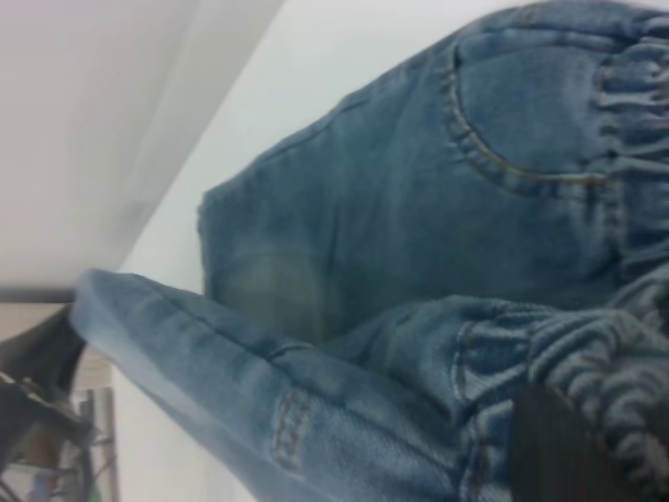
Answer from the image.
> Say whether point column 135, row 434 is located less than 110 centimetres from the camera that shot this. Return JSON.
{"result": true}
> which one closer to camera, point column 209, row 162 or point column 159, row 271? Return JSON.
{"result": "point column 209, row 162"}
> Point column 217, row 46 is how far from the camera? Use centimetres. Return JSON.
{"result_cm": 56.5}
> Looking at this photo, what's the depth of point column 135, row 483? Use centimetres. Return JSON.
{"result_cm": 78.4}
